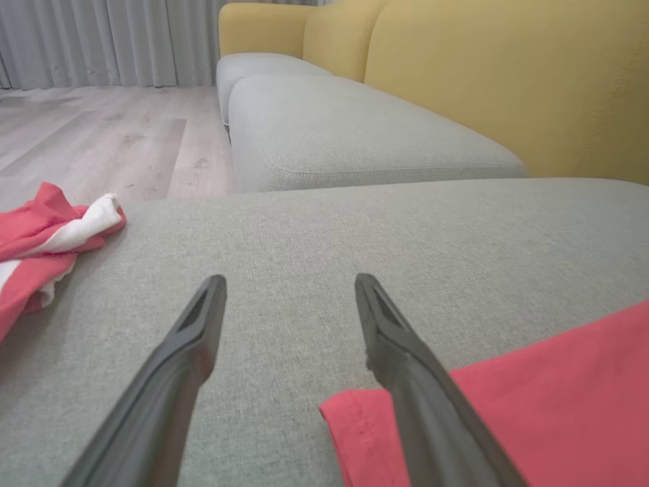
From where the picture was taken, the point at column 167, row 371 is about 6.5 centimeters away.
From where the picture was taken, the point at column 479, row 94 is about 89.9 centimeters away.
From where the picture was taken, the pale wood floor seen at column 58, row 135 is about 165.9 centimeters away.
From where the picture was taken, the point at column 76, row 161 is about 136.6 centimeters away.
From where the picture was taken, the point at column 11, row 266 is about 17.5 centimeters away.
From where the picture was taken, the point at column 49, row 149 is about 147.7 centimeters away.
Of the pair the point at column 414, row 211 and the point at column 589, row 318, the one farther out is the point at column 414, row 211.
